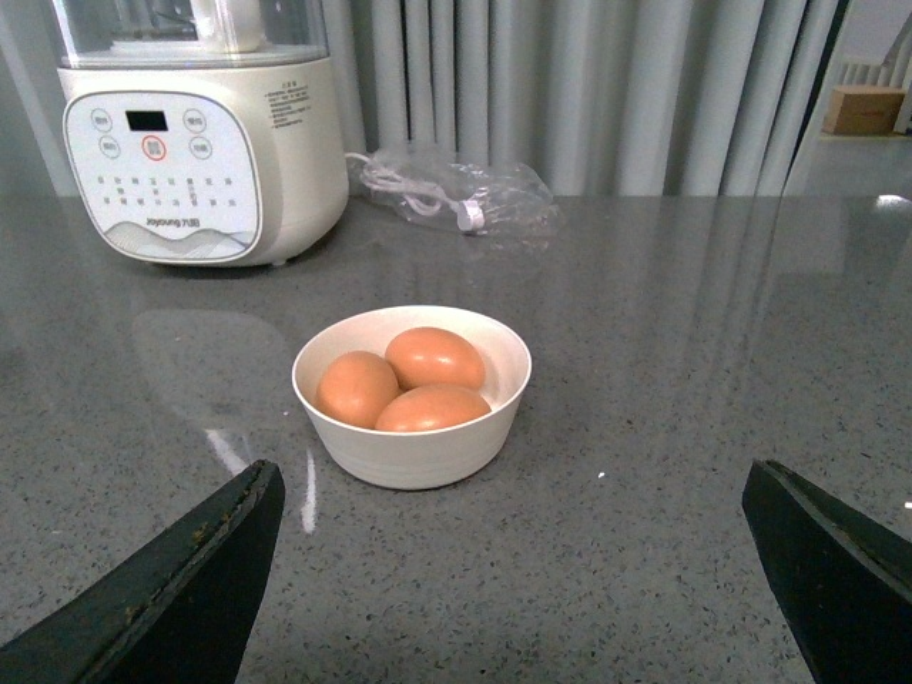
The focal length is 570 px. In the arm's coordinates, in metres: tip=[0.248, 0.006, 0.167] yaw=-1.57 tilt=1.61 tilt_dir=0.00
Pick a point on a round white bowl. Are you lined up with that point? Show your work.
Round white bowl: pixel (415, 435)
Where the gripper would land if it went straight down: below the picture
Error right in the picture ~ -0.028 m
Error up in the picture ~ 0.115 m
Picture right, in the arm's axes = (cos(yaw), sin(yaw)) = (cos(-1.57), sin(-1.57)) = (0.001, -1.000)
Picture up, in the arm's axes = (-sin(yaw), cos(yaw)) = (1.000, 0.001)
Move = error right * picture right + error up * picture up = -0.028 * (0.001, -1.000) + 0.115 * (1.000, 0.001) = (0.115, 0.028) m
Target = tip + move = (0.248, 0.006) + (0.115, 0.028) = (0.363, 0.034) m
Distance to move = sqrt(0.115**2 + 0.028**2) = 0.118 m
Lined up (within 0.02 m)? 0.118 >= 0.02, so no
